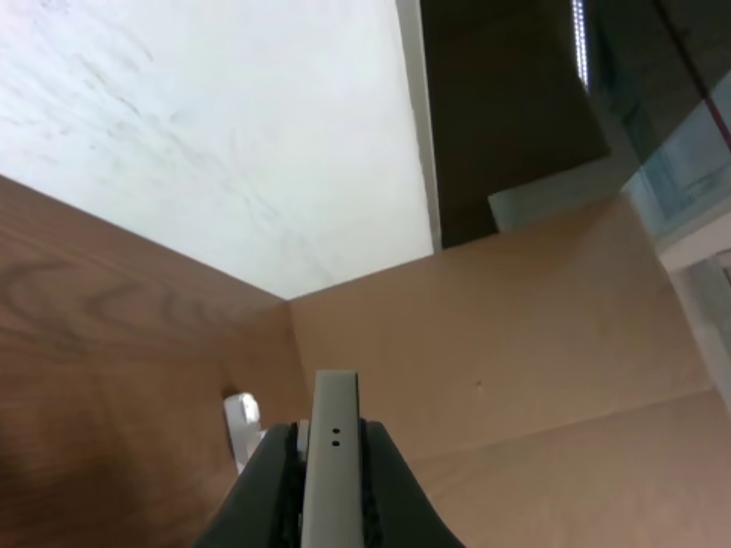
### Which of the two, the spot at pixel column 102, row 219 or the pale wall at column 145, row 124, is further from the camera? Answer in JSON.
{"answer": "spot at pixel column 102, row 219"}

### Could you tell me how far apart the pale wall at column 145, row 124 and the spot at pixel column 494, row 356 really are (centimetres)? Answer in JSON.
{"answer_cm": 83.4}

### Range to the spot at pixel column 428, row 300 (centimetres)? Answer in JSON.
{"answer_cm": 108.6}

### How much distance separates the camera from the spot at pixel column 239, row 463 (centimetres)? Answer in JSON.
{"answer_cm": 66.2}

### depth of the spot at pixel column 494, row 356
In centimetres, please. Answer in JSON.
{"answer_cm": 103.4}

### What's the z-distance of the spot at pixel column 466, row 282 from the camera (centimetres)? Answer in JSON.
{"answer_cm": 107.5}

